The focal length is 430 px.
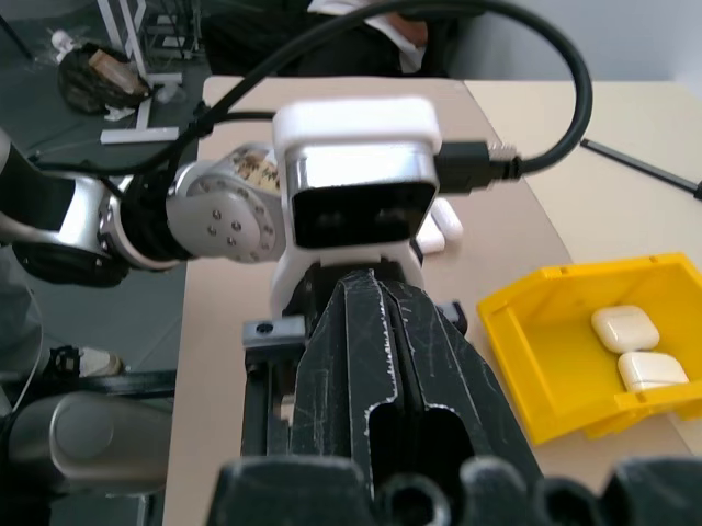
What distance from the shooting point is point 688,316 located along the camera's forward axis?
0.340 meters

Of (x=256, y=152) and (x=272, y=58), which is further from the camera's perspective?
(x=256, y=152)

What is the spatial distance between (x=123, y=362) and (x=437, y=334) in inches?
43.87

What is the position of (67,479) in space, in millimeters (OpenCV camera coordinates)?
(-246, 192, 376)

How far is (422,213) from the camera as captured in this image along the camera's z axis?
13.1cm

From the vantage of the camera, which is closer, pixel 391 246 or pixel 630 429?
pixel 391 246

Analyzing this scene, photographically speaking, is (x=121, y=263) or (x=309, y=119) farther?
(x=121, y=263)

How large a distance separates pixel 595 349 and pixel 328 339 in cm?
37.4

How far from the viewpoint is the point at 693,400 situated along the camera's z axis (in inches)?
12.73

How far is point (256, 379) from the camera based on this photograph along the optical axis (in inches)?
5.17

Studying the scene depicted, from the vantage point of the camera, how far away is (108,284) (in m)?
0.292

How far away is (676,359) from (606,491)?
1.261 ft

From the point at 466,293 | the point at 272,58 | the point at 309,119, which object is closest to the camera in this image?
the point at 309,119

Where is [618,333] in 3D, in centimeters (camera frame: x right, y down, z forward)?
(22.9, 6.0, 35.9)

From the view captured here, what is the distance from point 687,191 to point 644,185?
0.175 ft

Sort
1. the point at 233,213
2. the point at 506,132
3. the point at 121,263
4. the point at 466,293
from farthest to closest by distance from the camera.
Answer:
the point at 506,132
the point at 466,293
the point at 121,263
the point at 233,213

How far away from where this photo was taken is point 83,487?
0.390m

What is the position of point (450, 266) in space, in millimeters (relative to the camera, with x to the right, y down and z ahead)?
(101, 4, 415)

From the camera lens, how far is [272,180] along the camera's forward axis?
0.753 feet

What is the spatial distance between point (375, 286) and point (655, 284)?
1.241 ft

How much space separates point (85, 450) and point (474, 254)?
40.6cm

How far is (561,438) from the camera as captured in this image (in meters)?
0.322

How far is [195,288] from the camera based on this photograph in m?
0.386
